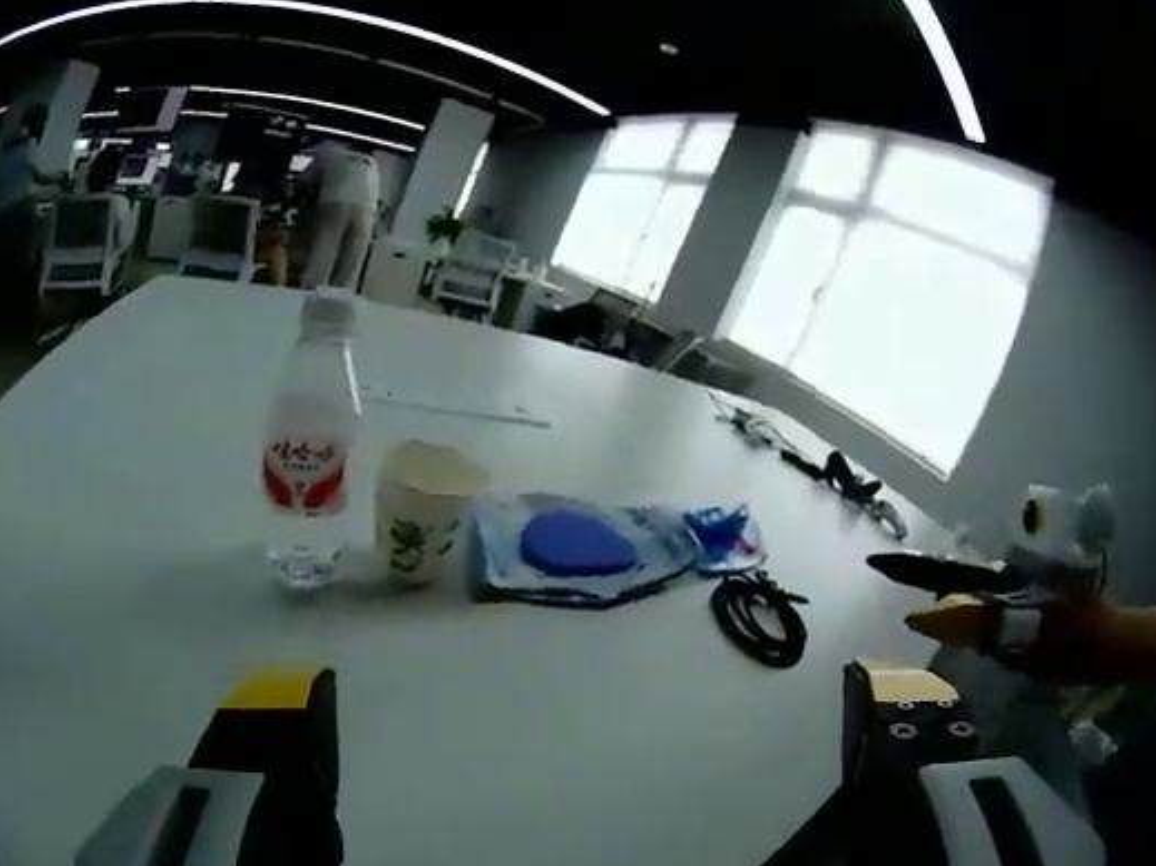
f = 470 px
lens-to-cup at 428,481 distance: 27.1cm
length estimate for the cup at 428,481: 9.0cm
